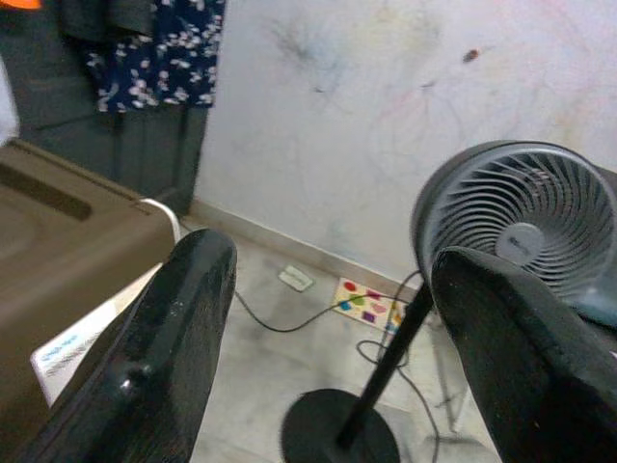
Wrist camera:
camera proximity point (x=198, y=106) vs point (x=602, y=379) ... Point (x=602, y=379).
camera proximity point (x=469, y=38) vs point (x=339, y=298) ... Point (x=469, y=38).
camera proximity point (x=318, y=276) vs point (x=487, y=37) ... Point (x=487, y=37).
viewer distance to point (x=533, y=16) ... 1053 millimeters.
range point (x=602, y=379) to point (x=533, y=16) ... 1297 millimeters.
real distance point (x=318, y=276) to point (x=339, y=298) ... 119 millimeters.
